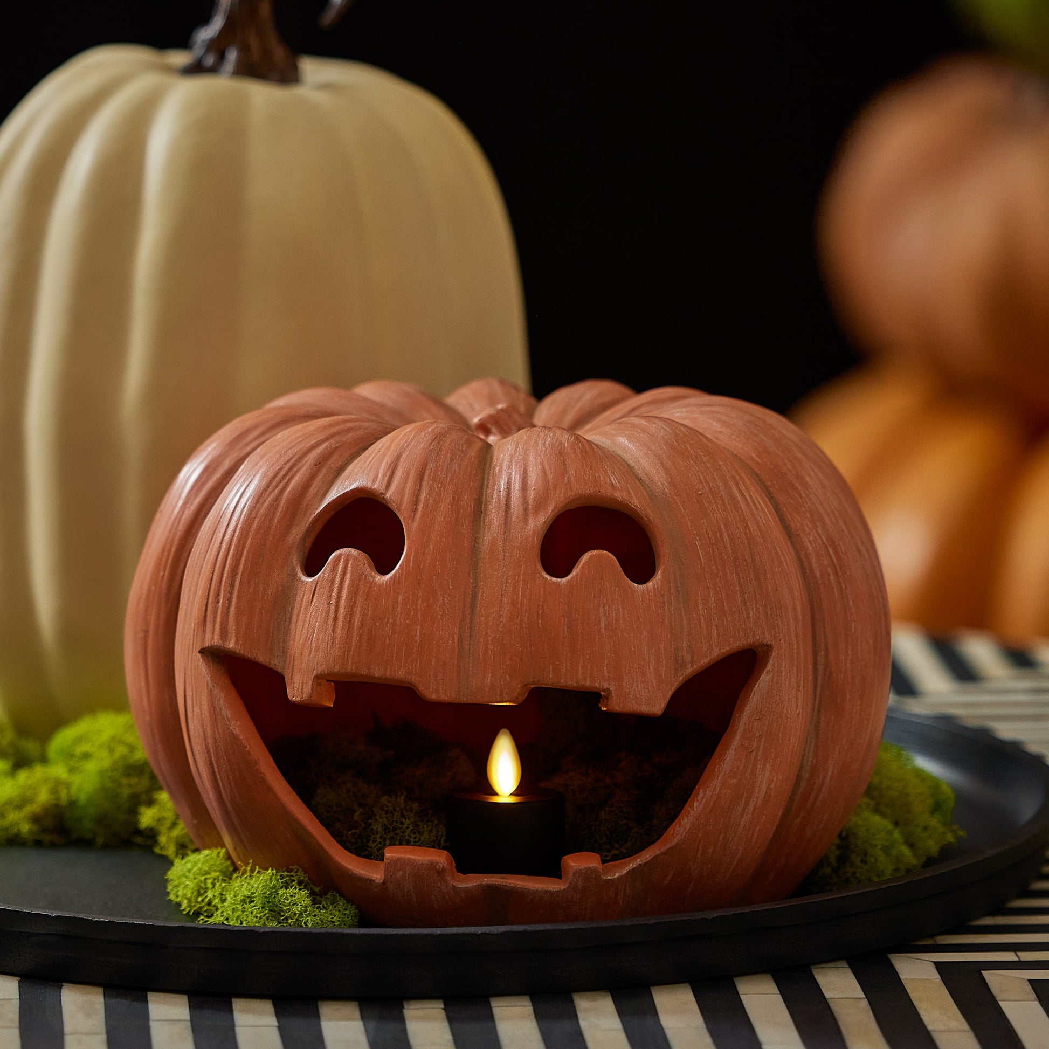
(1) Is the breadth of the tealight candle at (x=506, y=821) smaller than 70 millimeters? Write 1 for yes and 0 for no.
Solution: 1
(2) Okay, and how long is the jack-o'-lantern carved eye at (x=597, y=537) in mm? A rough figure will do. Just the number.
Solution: 36
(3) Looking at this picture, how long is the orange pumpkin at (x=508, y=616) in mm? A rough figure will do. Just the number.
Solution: 231
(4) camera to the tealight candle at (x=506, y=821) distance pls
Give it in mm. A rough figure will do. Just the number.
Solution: 674
